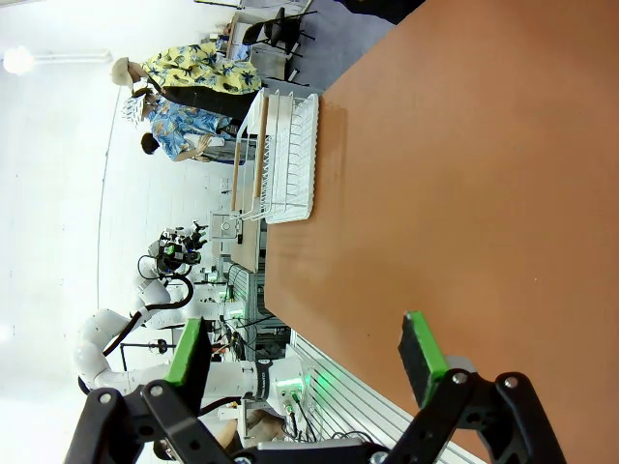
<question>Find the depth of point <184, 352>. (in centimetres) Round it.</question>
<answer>Approximately 12 cm.</answer>
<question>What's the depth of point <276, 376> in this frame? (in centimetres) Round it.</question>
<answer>Approximately 101 cm.</answer>
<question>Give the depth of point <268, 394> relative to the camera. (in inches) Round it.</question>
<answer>Approximately 40 in.</answer>
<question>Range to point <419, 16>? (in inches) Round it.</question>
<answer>Approximately 18 in.</answer>
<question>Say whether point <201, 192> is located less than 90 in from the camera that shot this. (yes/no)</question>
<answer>No.</answer>
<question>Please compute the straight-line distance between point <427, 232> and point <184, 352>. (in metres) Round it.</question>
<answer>Approximately 0.37 m.</answer>
